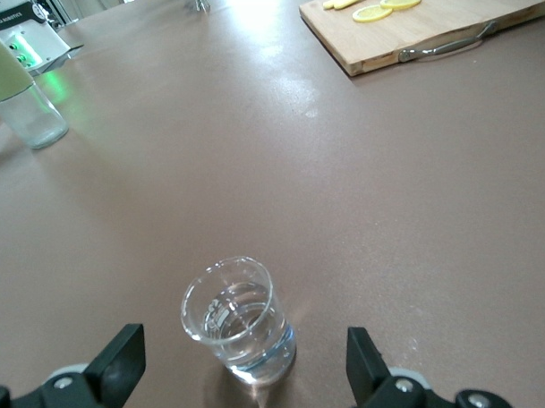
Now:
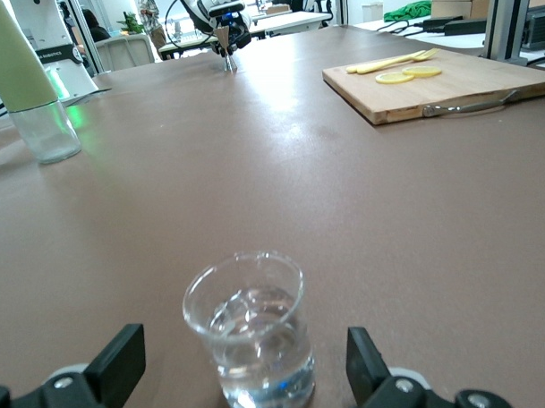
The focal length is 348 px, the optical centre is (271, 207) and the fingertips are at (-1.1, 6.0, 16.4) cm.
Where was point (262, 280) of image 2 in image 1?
[242, 278]
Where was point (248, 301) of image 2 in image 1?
[233, 298]
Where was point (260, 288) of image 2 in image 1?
[241, 285]
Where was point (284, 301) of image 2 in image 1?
[261, 293]
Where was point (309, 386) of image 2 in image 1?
[291, 350]
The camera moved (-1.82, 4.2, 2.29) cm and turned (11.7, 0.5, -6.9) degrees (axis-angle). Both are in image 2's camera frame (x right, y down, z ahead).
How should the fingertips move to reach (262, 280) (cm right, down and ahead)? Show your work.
Match in image 1: (242, 278)
Lens distortion: small
Corrected for the turn = (242, 278) rotated by (-11.7, -0.5, 6.9) degrees = (224, 352)
Disparity in y = 352 - 280 = 72 px
Pixels from centre = 352 - 207 = 145 px
Depth = (focal length × move down - pixels from centre × move ahead) / disparity = (348 × 4.2 - 145 × 2.29) / 72 = (1461.6 - 332.05) / 72 = 1129.55 / 72 = 15.7 cm
Right of the camera = (x - centre x) × depth / focal length = (262 - 271) × 15.7 / 348 = -0.4 cm
Down from the camera = (y - centre y) × depth / focal length = (280 - 207) × 15.7 / 348 = 3.3 cm
Offset = (right, down, depth) - fingertips = (-0.4, 3.3, 15.7) - (-1.1, 6.0, 16.4) = (0.7, -2.7, -0.7) cm
Would closing now pinch that exact spot? no
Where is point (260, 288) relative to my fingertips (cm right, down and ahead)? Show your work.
Match in image 1: (241, 285)
Lens distortion: small
Corrected for the turn = (241, 285) rotated by (-11.7, -0.5, 6.9) degrees = (221, 359)
Disparity in y = 359 - 288 = 71 px
Pixels from centre = 359 - 207 = 152 px
Depth = (focal length × move down - pixels from centre × move ahead) / disparity = (348 × 4.2 - 152 × 2.29) / 71 = (1461.6 - 348.08) / 71 = 1113.52 / 71 = 15.7 cm
Right of the camera = (x - centre x) × depth / focal length = (260 - 271) × 15.7 / 348 = -0.5 cm
Down from the camera = (y - centre y) × depth / focal length = (288 - 207) × 15.7 / 348 = 3.7 cm
Offset = (right, down, depth) - fingertips = (-0.5, 3.7, 15.7) - (-1.1, 6.0, 16.4) = (0.6, -2.3, -0.7) cm
Would closing now pinch that exact spot? no
